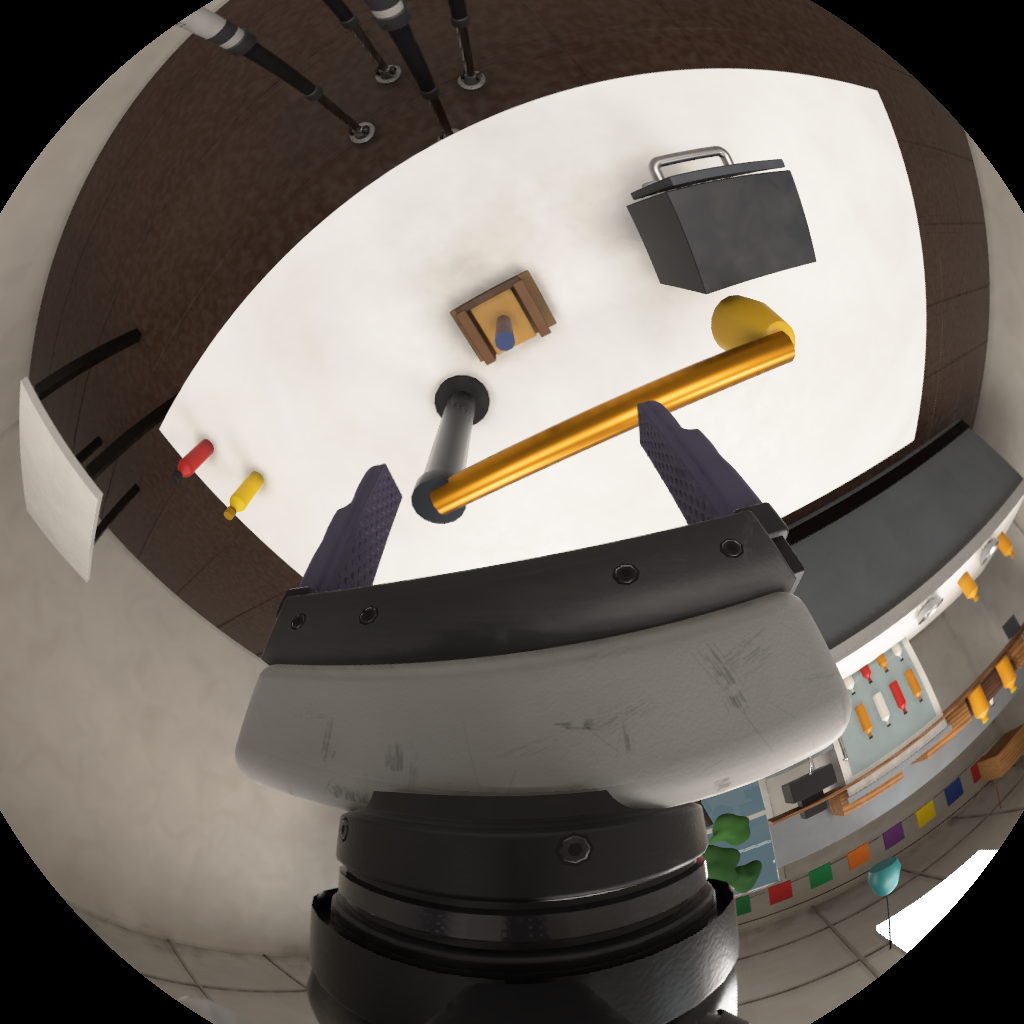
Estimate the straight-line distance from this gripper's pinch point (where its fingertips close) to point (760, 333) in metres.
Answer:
0.333

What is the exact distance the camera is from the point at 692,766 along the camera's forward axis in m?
0.032

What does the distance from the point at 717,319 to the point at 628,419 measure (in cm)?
20.0

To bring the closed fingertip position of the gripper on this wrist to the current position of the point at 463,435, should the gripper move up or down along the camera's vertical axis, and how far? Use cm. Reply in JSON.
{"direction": "up", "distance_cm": 7.8}

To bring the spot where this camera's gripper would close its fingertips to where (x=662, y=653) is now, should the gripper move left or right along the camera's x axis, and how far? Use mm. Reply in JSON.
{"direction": "right", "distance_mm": 22}

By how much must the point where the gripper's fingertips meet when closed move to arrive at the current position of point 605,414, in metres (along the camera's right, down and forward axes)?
(0.088, -0.065, 0.167)

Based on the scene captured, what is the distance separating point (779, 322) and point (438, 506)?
1.384 feet

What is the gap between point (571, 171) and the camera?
0.363 metres

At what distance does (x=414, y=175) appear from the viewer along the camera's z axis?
35.8cm

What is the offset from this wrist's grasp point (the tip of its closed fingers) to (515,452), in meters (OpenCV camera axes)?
(0.004, -0.032, 0.195)

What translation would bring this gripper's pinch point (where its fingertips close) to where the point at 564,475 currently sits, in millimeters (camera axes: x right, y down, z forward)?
(108, -49, 577)

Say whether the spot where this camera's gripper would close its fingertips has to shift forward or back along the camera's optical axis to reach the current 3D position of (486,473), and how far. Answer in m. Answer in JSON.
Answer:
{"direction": "forward", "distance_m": 0.203}

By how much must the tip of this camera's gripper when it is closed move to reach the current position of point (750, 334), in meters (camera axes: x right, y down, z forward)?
(0.257, -0.165, 0.141)

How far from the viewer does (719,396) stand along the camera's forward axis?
0.611 meters

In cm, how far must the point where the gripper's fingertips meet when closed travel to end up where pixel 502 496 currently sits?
60.7

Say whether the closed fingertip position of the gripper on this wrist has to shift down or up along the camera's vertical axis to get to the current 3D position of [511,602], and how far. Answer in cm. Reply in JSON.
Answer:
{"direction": "down", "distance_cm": 4.2}

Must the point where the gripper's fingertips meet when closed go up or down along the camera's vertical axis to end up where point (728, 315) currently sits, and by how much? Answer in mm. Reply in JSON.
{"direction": "up", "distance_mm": 199}

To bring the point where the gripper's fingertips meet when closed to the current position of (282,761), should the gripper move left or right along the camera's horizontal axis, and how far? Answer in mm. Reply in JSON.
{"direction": "left", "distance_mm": 40}

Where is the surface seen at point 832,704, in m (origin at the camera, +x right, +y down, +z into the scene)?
(0.044, 0.026, 0.029)
